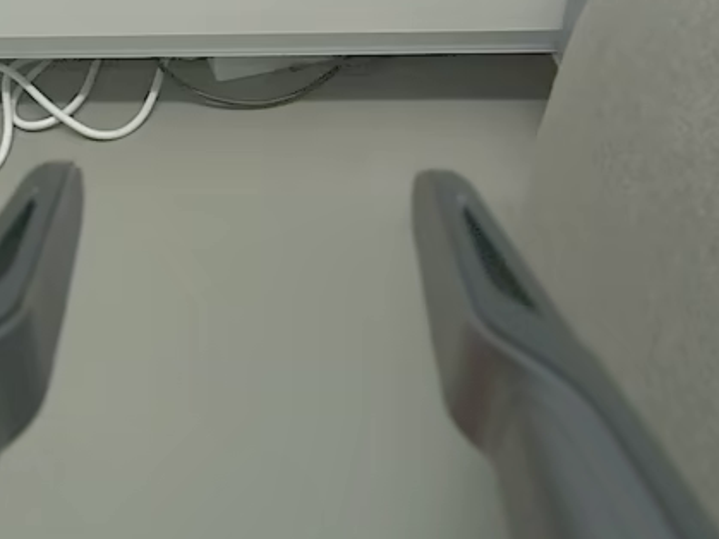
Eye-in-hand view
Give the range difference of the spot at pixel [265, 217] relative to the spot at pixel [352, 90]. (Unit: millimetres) -103
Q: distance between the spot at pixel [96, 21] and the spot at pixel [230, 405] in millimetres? 313
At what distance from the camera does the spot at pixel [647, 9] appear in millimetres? 278
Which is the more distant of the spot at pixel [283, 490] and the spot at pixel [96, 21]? spot at pixel [96, 21]
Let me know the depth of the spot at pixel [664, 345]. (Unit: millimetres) 238
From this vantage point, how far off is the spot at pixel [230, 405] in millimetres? 508
